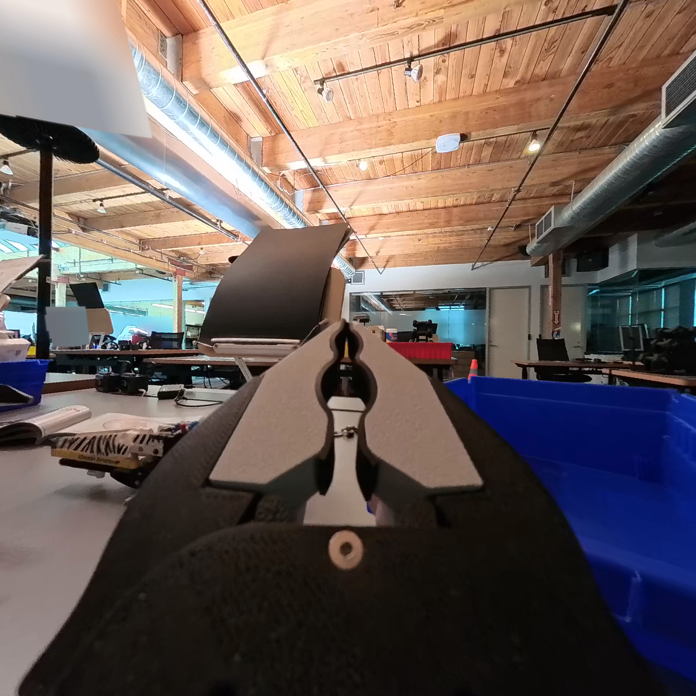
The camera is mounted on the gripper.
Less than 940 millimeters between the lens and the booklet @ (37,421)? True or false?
true
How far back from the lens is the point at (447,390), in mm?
In this image, the depth of the point at (447,390) is roughly 90 millimeters.
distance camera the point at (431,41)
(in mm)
The point at (431,41) has a depth from the camera of 2493 millimeters.
